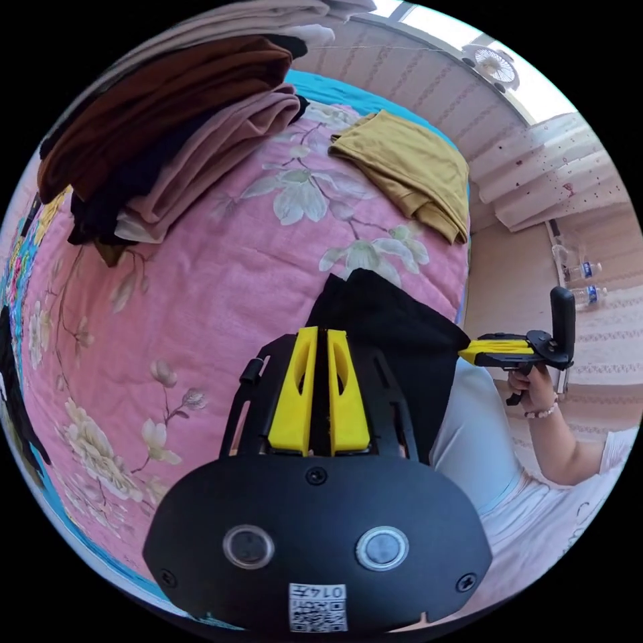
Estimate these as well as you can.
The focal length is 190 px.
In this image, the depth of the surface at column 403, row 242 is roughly 22 centimetres.
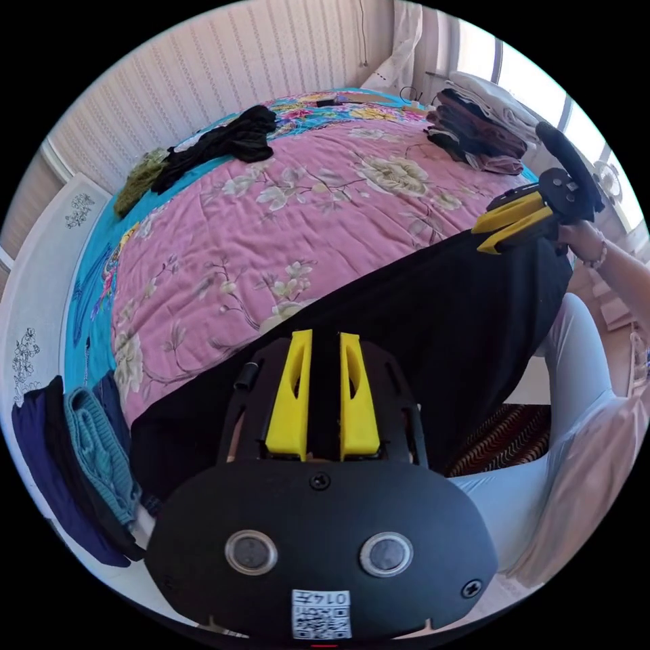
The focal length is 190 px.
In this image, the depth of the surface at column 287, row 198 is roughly 34 centimetres.
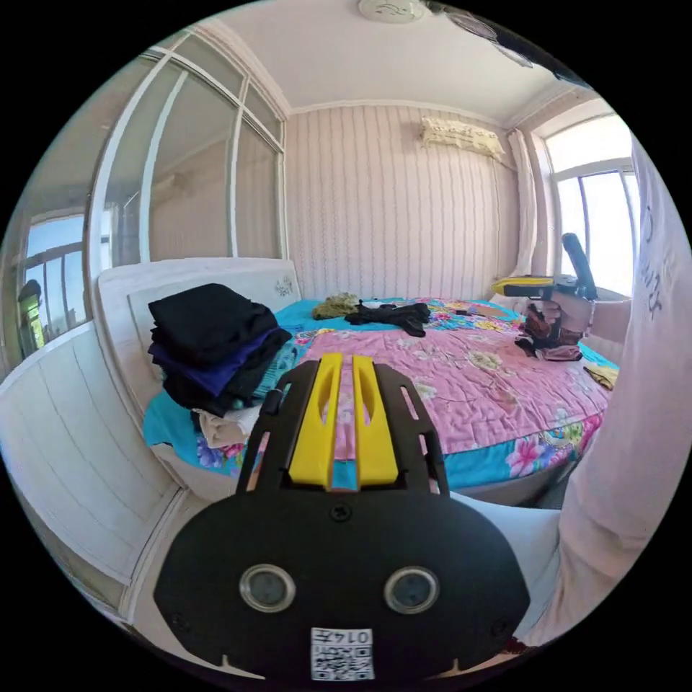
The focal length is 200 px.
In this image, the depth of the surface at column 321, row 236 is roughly 212 centimetres.
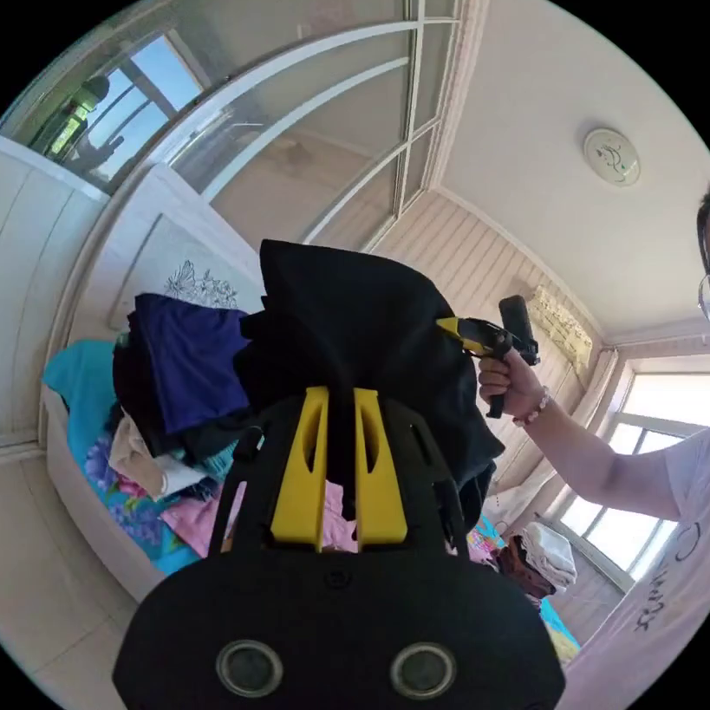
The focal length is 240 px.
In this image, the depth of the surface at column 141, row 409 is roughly 27 centimetres.
